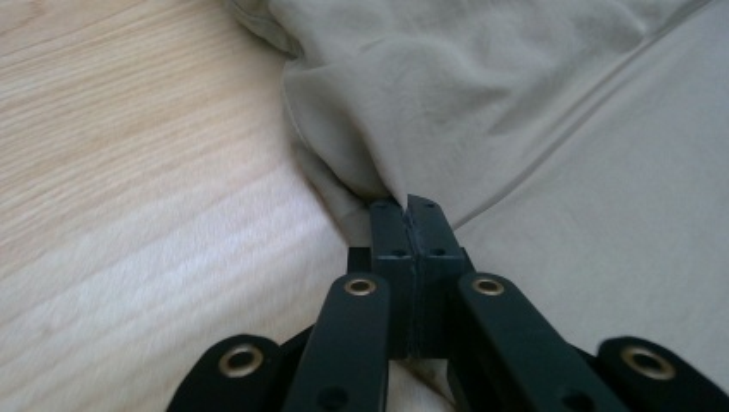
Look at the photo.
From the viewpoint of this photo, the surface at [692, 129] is 14.9 cm away.
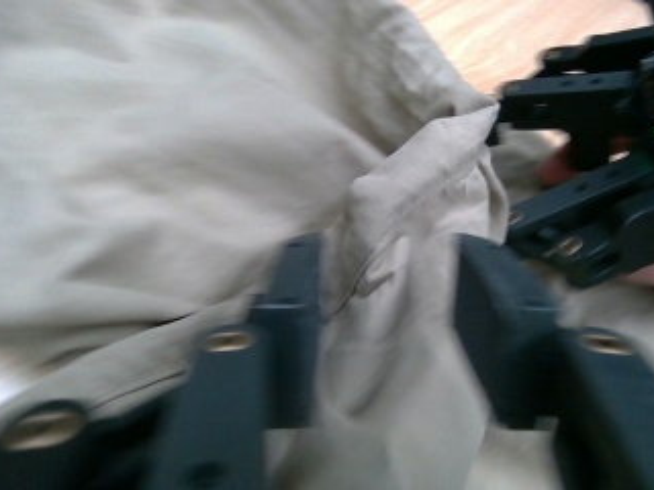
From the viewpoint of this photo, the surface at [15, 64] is 20.0 cm away.
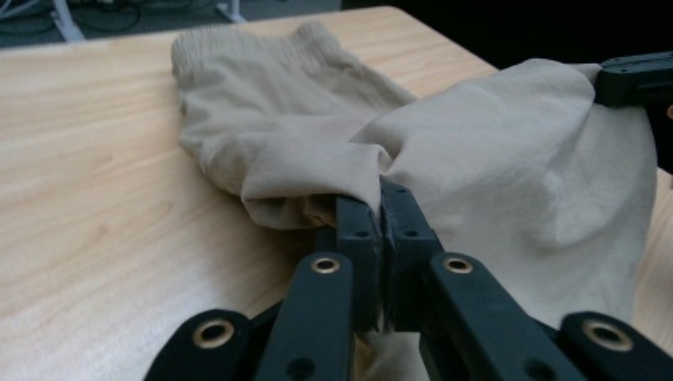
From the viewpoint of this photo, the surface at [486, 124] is 18.0 cm away.
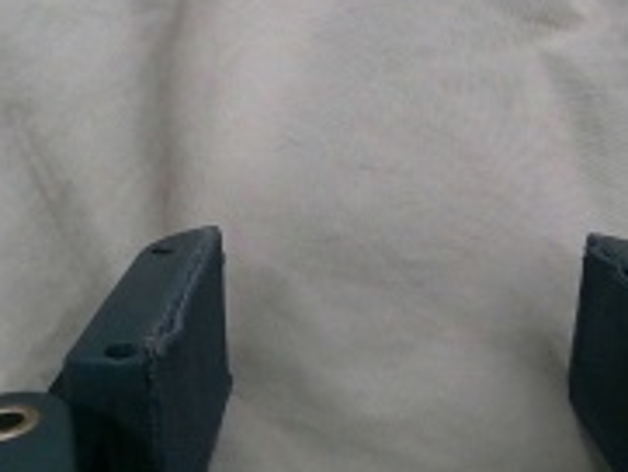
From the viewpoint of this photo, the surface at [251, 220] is 14.1 cm away.
